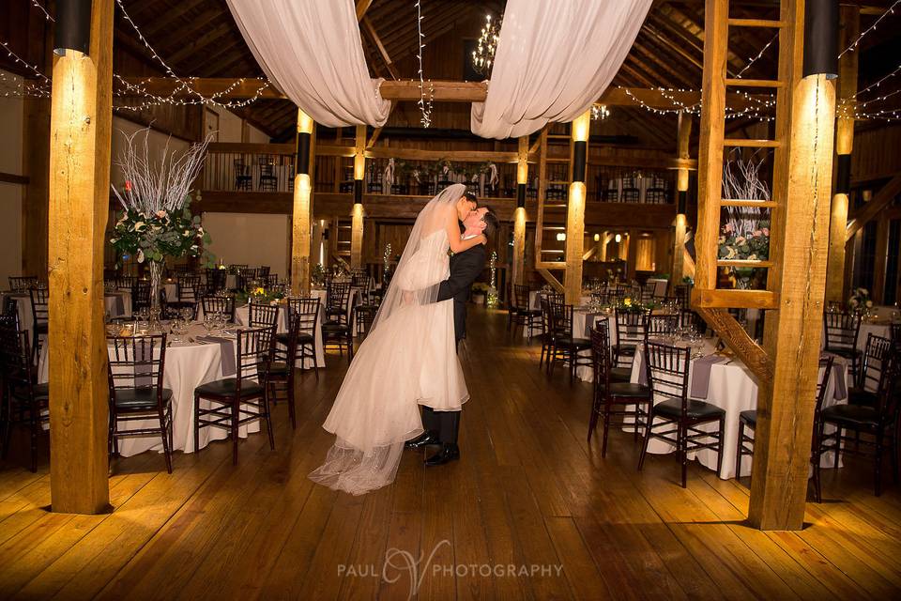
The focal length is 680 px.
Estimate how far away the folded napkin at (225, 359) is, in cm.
498.8
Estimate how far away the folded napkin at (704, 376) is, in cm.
473.0
